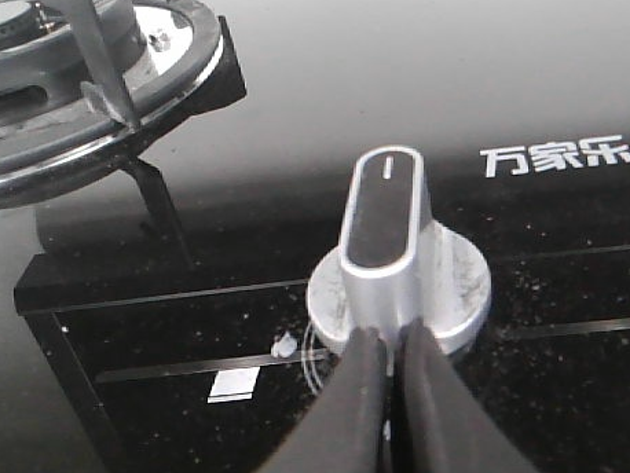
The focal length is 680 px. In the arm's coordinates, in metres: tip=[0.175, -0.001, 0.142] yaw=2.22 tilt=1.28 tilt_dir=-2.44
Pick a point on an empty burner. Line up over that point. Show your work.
Empty burner: at (47, 61)
Going straight down, the gripper lands at: (389, 375)
Offset right in the image ~ -0.145 m
Offset up in the image ~ 0.183 m
Image right, in the arm's axes = (cos(yaw), sin(yaw)) = (cos(2.22), sin(2.22)) = (-0.605, 0.797)
Image up, in the arm's axes = (-sin(yaw), cos(yaw)) = (-0.797, -0.605)
Move = offset right * image right + offset up * image up = -0.145 * (-0.605, 0.797) + 0.183 * (-0.797, -0.605) = (-0.058, -0.226) m
Goal = tip + move = (0.175, -0.001) + (-0.058, -0.226) = (0.117, -0.227) m
Length of the move = sqrt((-0.058)**2 + (-0.226)**2) = 0.233 m
Lined up to begin with (within 0.02 m)? 0.233 >= 0.02, so no
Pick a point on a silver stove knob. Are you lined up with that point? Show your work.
Silver stove knob: at (394, 253)
Going straight down, the gripper lands at: (389, 375)
Offset right in the image ~ 0.003 m
Offset up in the image ~ 0.009 m
Image right, in the arm's axes = (cos(yaw), sin(yaw)) = (cos(2.22), sin(2.22)) = (-0.605, 0.797)
Image up, in the arm's axes = (-sin(yaw), cos(yaw)) = (-0.797, -0.605)
Move = offset right * image right + offset up * image up = 0.003 * (-0.605, 0.797) + 0.009 * (-0.797, -0.605) = (-0.009, -0.003) m
Goal = tip + move = (0.175, -0.001) + (-0.009, -0.003) = (0.166, -0.004) m
Length of the move = sqrt((-0.009)**2 + (-0.003)**2) = 0.009 m
Lined up (within 0.02 m)? 0.009 < 0.02, so yes
